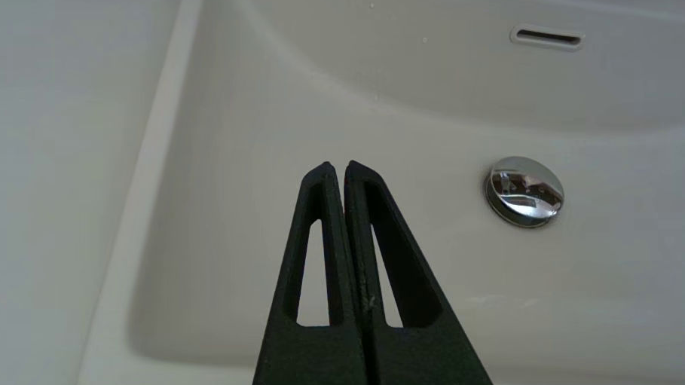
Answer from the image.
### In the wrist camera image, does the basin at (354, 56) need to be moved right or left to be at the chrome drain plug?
right

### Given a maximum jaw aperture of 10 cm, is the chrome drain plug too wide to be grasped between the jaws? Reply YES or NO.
NO

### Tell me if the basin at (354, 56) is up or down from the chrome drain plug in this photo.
up

